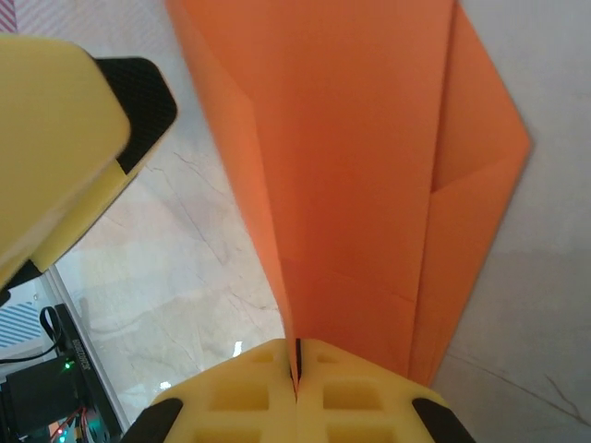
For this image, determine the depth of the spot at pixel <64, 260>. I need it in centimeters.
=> about 40.2cm
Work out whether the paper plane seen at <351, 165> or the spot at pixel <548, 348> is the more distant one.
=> the paper plane seen at <351, 165>
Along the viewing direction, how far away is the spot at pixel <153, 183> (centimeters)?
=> about 18.2cm
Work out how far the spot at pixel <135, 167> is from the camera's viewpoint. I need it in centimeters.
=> about 9.1cm
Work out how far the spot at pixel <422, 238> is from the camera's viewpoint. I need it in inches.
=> about 3.0in
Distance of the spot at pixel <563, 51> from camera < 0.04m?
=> no
